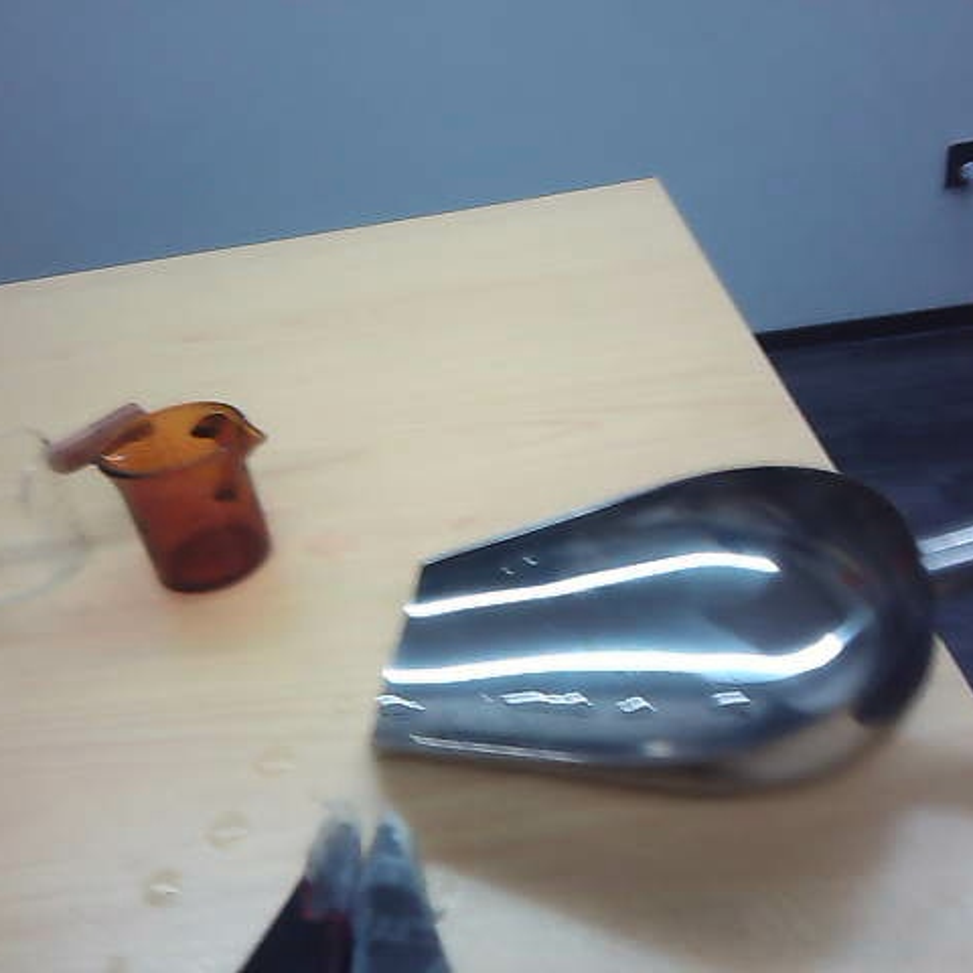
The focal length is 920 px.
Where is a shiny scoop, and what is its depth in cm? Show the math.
Position in the image: (665, 619)
Opposite edges: (410, 601), (933, 641)
Span in the image = √((933 - 410)² + (641 - 601)²) = 525 px
Real span ≈ 16.3 cm
Distance from the camera = focal length · real span / span in the image = 920 · 16.3 / 525 = 28.6 cm
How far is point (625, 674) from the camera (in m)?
0.287
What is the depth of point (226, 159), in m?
1.713
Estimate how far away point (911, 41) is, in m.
1.679
